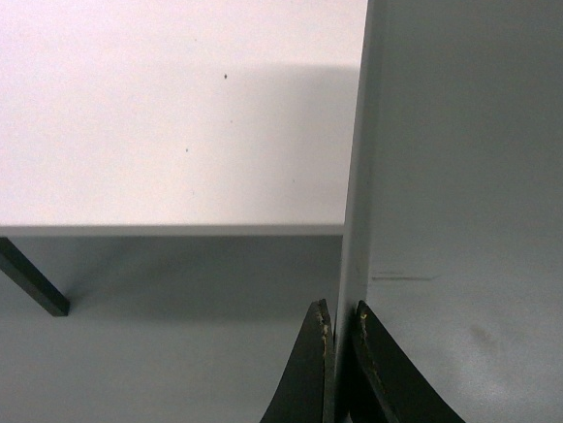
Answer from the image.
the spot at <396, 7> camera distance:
0.147 metres
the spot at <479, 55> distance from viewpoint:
0.141 metres
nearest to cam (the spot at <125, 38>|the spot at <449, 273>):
The spot at <449, 273>
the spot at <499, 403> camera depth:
0.092 metres
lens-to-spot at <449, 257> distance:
0.113 metres
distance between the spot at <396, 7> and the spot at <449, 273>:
0.101 metres
